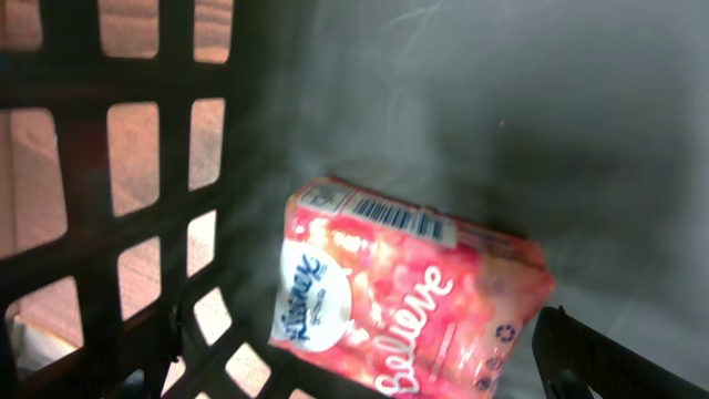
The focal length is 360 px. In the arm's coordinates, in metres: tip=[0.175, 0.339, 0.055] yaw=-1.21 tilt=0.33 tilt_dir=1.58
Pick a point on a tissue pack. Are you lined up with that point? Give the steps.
Tissue pack: pixel (410, 294)
Spot straight below the gripper: (359, 312)
Offset right in the picture ≈ 0.014 m
Offset up in the picture ≈ 0.008 m
Picture right, in the arm's axes = (cos(yaw), sin(yaw)) = (cos(-1.21), sin(-1.21)) = (0.353, -0.936)
Picture up, in the arm's axes = (-sin(yaw), cos(yaw)) = (0.936, 0.353)
Move = offset right × picture right + offset up × picture up = 0.014 × (0.353, -0.936) + 0.008 × (0.936, 0.353) = (0.012, -0.010) m
Target = tip + move = (0.175, 0.339) + (0.012, -0.010) = (0.187, 0.329) m
Distance to move = √(0.012² + (-0.010)²) = 0.016 m
Lined up (within 0.02 m)? 0.016 < 0.02, so yes
